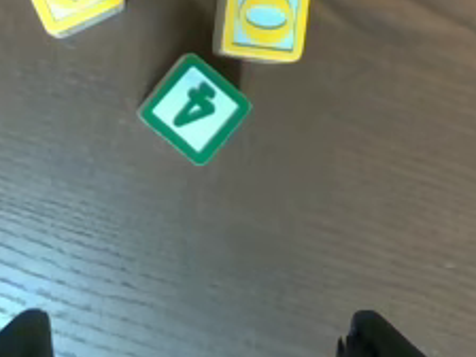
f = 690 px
### Quick check: width of the green cube seen at <194, 109>, in m?
0.031 meters

